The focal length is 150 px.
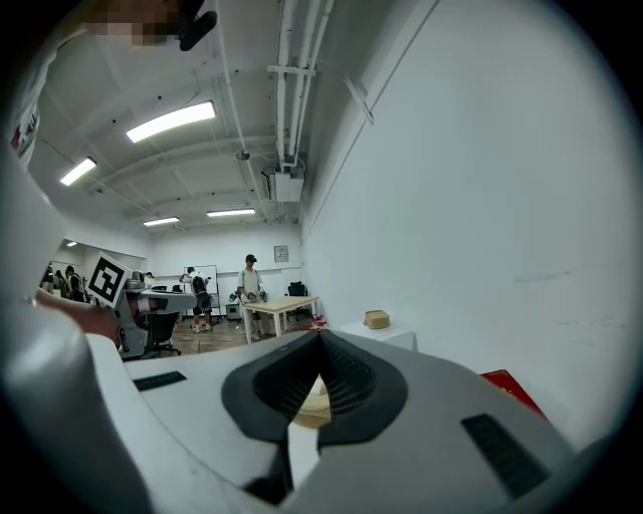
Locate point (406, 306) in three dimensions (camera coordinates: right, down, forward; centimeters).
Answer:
(44.1, 26.5, 70.1)

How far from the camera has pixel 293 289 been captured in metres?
4.470

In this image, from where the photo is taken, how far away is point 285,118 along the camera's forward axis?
5.672 ft

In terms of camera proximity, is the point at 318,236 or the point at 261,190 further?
the point at 261,190

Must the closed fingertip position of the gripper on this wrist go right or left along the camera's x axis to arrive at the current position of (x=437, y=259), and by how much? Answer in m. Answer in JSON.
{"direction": "right", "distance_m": 0.472}

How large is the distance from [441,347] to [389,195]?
78.7 centimetres

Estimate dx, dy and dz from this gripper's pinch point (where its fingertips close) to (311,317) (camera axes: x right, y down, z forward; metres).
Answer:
(-0.225, 1.579, 3.689)

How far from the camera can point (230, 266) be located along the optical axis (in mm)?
4466

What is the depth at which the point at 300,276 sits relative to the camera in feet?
16.299

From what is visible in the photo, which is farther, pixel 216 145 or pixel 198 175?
pixel 198 175

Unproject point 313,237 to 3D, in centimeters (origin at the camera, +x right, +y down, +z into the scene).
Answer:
(-13.5, -35.2, 294.6)

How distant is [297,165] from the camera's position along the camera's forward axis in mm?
2526

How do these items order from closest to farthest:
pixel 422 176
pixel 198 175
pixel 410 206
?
pixel 422 176 < pixel 410 206 < pixel 198 175

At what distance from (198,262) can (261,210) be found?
2773mm

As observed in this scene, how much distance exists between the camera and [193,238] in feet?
14.058

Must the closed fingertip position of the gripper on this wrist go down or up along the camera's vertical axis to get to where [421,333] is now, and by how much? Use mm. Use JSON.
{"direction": "down", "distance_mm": 317}

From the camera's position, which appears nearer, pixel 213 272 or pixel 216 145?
pixel 216 145

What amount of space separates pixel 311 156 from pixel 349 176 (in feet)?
5.415

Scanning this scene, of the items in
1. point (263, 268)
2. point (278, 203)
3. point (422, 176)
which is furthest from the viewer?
point (263, 268)

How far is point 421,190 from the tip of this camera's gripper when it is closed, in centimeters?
71.3

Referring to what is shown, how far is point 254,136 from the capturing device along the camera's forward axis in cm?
205.0

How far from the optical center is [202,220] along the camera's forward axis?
411.5 centimetres

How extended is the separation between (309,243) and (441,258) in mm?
3014

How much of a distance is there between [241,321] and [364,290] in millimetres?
4066

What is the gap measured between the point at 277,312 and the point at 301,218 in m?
3.115

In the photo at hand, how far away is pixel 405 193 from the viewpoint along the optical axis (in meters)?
0.654

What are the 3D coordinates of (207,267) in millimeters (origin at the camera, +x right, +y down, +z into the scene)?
(-3649, 392, 4227)
